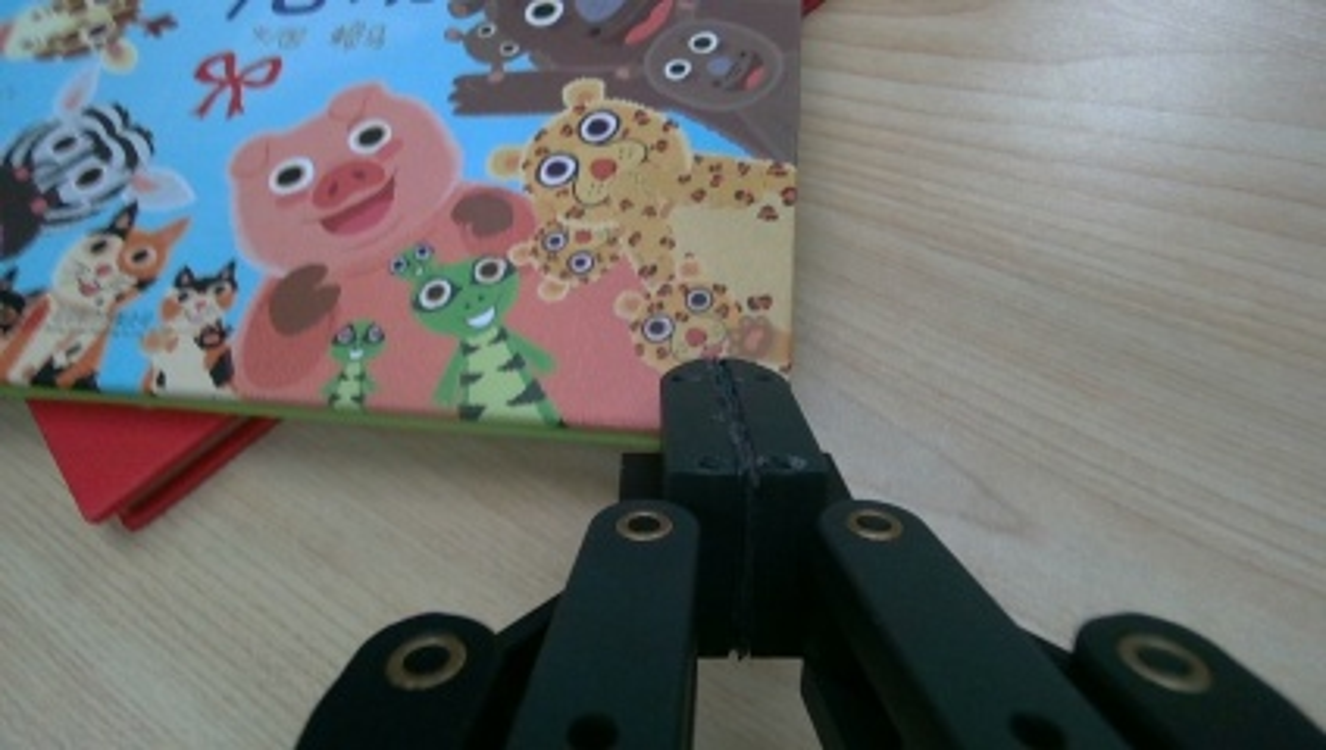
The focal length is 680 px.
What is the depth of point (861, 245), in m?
0.14
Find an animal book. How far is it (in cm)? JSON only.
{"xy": [401, 210], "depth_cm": 12.3}
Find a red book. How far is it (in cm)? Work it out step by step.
Pixel: (129, 479)
Edges: (143, 527), (153, 409)
Span in pixels = sqrt((153 - 143)^2 + (527 - 409)^2) = 118 px
Actual span: about 2.3 cm
Distance = focal length * actual span / span in pixels = 680 * 2.3 / 118 = 13.3 cm
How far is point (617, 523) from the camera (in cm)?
6.9
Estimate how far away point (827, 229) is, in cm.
14.8
